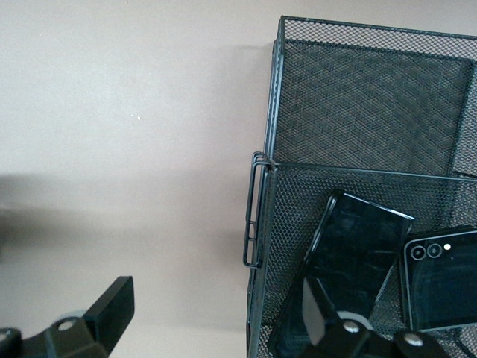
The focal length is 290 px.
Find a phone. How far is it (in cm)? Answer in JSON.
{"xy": [437, 268], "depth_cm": 23.6}
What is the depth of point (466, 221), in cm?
33.3
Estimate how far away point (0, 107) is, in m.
0.35
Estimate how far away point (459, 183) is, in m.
0.35
